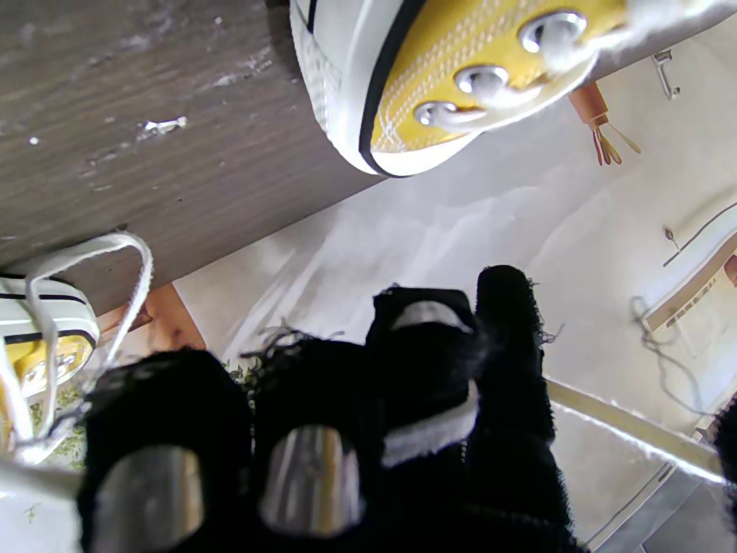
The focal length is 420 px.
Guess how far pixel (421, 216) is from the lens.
Close to 56.2 centimeters.
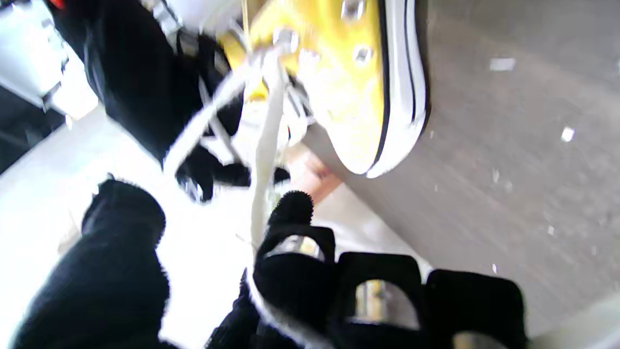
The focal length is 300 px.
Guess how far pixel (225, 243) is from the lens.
Close to 60.6 centimeters.
